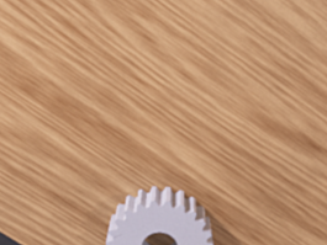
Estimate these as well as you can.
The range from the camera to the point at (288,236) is 9.8 inches.
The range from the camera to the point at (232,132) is 9.2 inches.
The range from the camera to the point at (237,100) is 9.1 inches.
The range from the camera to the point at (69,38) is 8.8 inches.
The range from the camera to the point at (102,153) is 9.4 inches.
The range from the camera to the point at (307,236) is 9.8 inches.
